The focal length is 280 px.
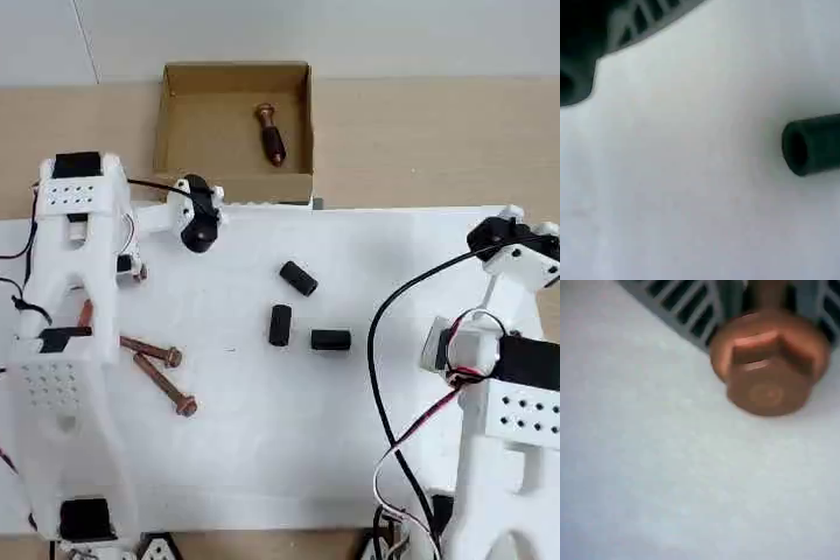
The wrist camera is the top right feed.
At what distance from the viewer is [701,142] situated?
0.203 metres

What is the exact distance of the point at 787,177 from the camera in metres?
0.203

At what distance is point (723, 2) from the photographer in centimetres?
18.7

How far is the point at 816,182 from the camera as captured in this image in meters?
0.202

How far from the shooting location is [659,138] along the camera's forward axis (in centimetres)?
20.6
